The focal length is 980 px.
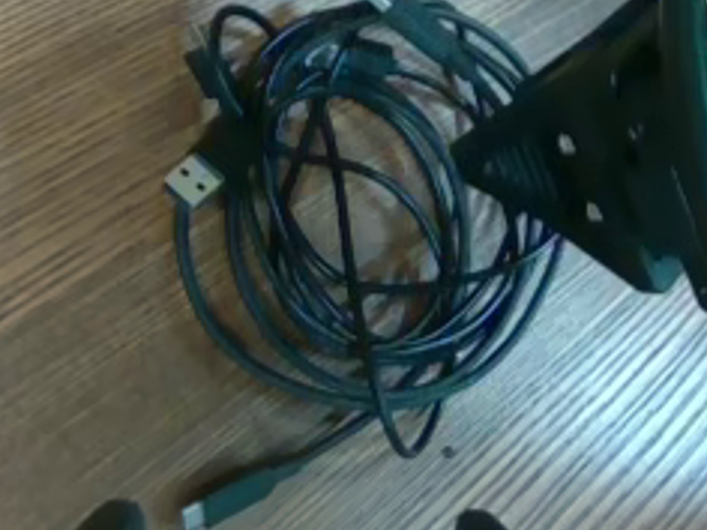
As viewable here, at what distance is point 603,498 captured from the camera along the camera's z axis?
0.379 metres

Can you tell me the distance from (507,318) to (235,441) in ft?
0.354

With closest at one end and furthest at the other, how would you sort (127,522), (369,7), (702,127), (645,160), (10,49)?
(127,522), (702,127), (645,160), (10,49), (369,7)

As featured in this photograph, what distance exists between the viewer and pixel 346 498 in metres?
0.315

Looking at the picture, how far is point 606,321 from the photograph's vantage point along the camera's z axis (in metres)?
0.387

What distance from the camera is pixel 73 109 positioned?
0.893 feet

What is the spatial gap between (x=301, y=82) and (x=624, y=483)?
0.203 metres

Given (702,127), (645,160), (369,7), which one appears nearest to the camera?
(702,127)

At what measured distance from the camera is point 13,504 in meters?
0.257

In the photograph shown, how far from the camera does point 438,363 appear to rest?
329 millimetres

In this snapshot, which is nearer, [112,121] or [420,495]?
[112,121]

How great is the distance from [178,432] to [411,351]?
8.0cm

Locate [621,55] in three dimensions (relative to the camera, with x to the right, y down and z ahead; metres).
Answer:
(0.063, -0.049, 0.228)

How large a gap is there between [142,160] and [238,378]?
72 mm

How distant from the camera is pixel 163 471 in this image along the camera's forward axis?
0.921 feet

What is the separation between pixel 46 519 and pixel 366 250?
131mm

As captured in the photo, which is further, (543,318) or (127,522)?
(543,318)

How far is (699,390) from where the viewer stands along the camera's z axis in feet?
1.361

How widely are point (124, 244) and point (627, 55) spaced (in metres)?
0.146

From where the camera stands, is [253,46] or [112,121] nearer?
[112,121]

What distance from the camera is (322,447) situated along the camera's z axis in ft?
1.008

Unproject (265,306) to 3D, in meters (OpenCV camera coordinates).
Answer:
(-0.027, 0.013, 0.299)

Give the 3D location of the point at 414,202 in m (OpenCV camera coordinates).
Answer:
(0.021, -0.022, 0.335)
